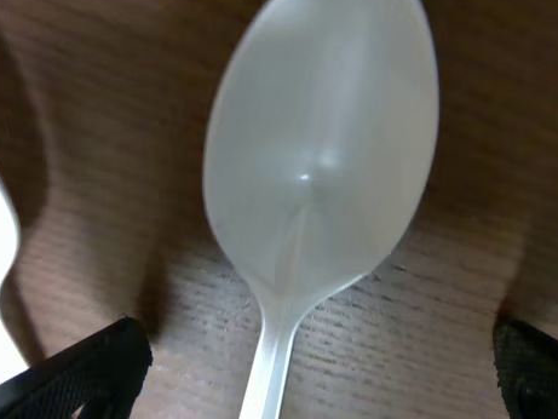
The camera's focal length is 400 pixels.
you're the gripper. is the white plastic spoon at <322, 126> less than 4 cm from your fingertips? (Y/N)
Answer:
N
